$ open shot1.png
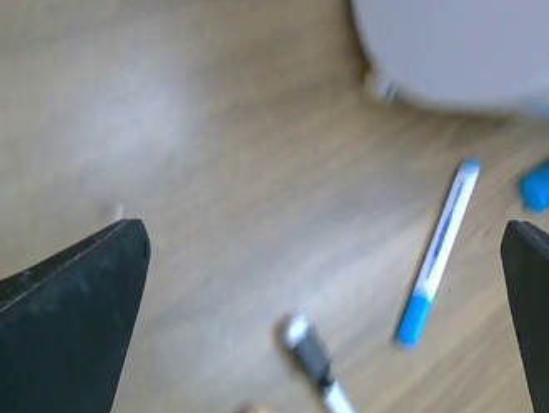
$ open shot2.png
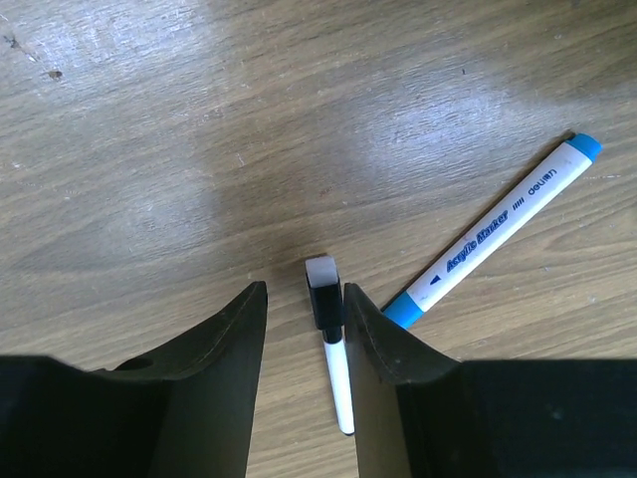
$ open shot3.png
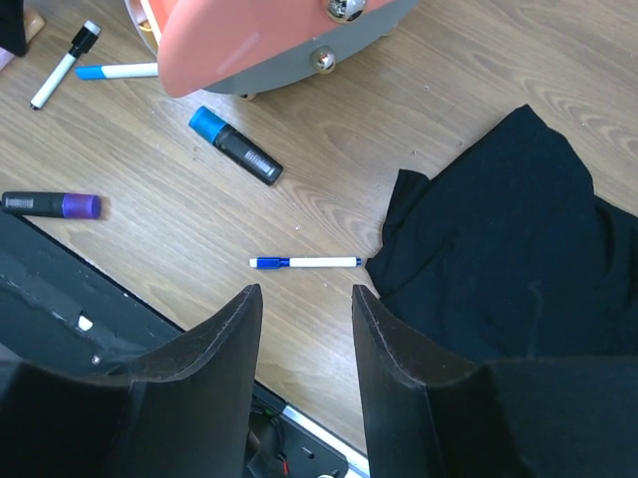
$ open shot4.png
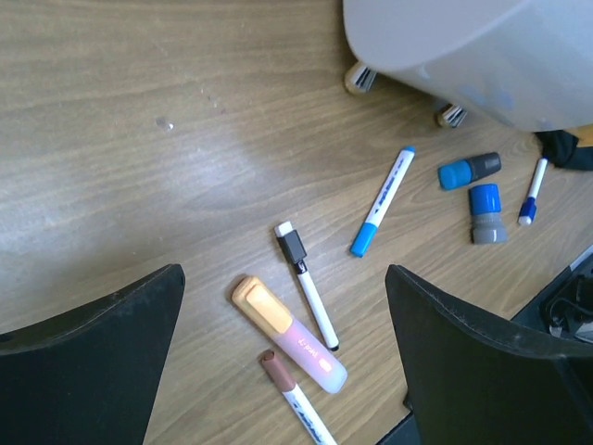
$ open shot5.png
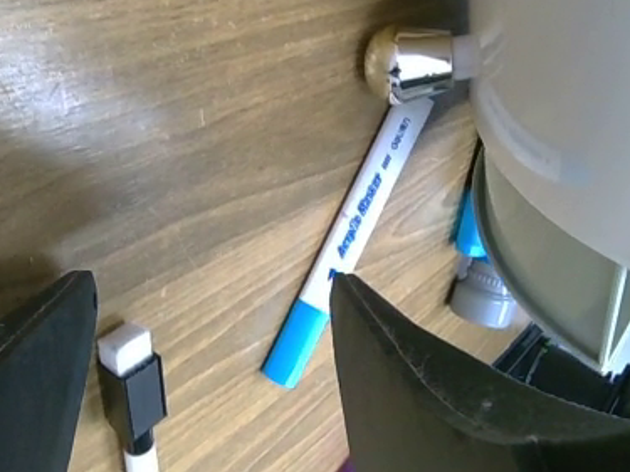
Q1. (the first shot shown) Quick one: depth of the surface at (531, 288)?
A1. 0.125 meters.

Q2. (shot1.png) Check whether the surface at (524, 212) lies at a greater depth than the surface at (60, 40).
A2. yes

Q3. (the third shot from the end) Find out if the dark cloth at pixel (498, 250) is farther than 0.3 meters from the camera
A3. yes

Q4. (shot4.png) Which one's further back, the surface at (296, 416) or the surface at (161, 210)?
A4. The surface at (296, 416), it's more distant.

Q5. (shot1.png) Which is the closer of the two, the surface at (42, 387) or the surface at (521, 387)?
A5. The surface at (42, 387) is in front.

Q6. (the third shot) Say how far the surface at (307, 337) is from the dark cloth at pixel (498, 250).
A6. About 0.206 meters.

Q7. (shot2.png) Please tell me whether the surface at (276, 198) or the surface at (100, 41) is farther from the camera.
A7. Farther: the surface at (276, 198)

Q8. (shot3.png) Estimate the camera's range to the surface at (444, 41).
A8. The depth is 0.394 meters.

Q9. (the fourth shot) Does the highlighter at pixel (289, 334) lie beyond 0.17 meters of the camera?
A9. yes

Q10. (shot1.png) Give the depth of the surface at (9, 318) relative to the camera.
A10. Depth: 0.097 meters.

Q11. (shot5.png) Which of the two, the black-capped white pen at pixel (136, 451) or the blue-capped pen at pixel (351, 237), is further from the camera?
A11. The blue-capped pen, by depth.

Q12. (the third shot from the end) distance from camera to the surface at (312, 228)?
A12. 0.402 meters, roughly.

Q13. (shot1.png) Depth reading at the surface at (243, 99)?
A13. Roughly 0.345 meters from the viewpoint.

